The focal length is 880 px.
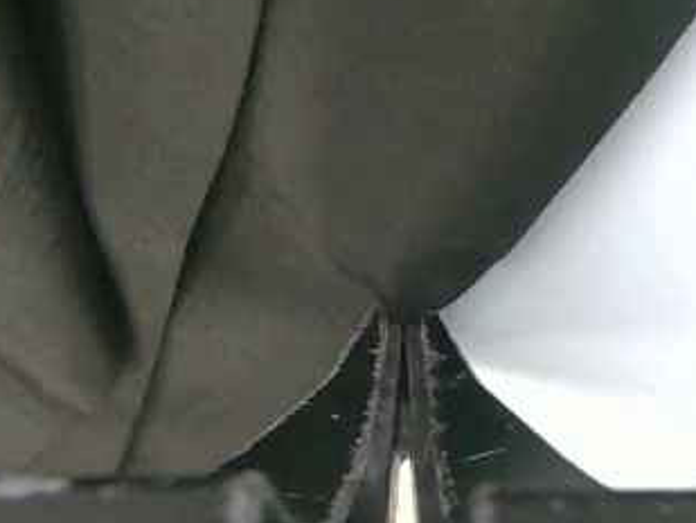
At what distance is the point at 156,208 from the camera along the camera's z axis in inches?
6.56

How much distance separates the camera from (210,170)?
155 mm

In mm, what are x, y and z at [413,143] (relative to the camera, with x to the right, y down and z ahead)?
(10, -18, 135)

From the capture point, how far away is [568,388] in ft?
0.47

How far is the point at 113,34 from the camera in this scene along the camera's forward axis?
0.503ft

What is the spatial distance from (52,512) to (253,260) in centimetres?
12.7

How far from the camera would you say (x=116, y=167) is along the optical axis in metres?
0.17

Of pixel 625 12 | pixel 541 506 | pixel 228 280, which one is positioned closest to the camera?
pixel 541 506

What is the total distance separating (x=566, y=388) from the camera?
14.2cm

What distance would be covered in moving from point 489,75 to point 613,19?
0.02 metres

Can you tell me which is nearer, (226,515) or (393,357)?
(226,515)

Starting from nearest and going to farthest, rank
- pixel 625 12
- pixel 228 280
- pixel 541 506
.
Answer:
pixel 541 506, pixel 625 12, pixel 228 280

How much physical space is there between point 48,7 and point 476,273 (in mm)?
90

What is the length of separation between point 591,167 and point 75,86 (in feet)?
0.31

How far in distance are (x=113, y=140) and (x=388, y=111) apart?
0.06 meters

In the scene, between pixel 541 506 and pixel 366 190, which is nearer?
pixel 541 506

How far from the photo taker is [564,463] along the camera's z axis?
0.08 metres

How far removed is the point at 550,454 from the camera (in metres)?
0.09

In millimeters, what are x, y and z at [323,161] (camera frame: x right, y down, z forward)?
(-4, -16, 143)

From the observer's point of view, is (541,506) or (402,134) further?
(402,134)

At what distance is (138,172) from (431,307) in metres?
0.06

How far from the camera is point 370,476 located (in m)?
0.08

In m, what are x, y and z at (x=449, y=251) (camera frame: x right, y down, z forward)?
(0.016, -0.002, 0.140)
